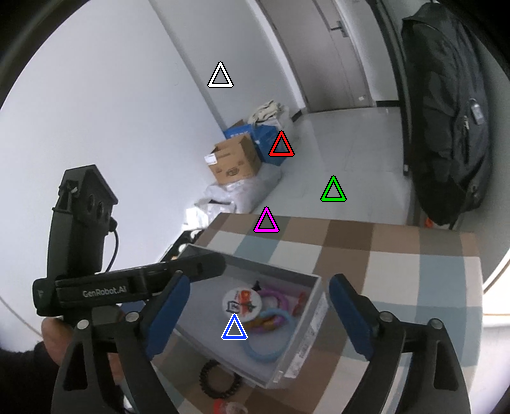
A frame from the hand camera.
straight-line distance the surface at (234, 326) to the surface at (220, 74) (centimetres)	159.8
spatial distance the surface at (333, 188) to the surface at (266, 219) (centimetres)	77.7
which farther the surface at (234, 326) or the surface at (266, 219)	surface at (266, 219)
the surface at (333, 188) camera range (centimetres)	97.8
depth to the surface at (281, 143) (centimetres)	135.0
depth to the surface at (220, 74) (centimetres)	116.8
